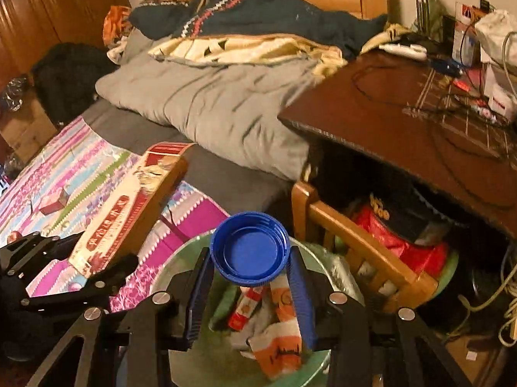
Prompt: If the wooden chair @ (358,246) and the blue bottle cap @ (250,248) were towed in a line straight toward the camera, would the blue bottle cap @ (250,248) be in front?
Response: yes

Prompt: Is the wooden chair @ (358,246) lost if only the right half of the frame is kept?
Response: no

Prompt: Viewed in portrait after a clockwise quarter-turn, does the wooden chair @ (358,246) lie toward the top or bottom?
Response: bottom

Prompt: Dragging both straight at the camera, does the wooden chair @ (358,246) reach it before the blue bottle cap @ (250,248)?
Response: no

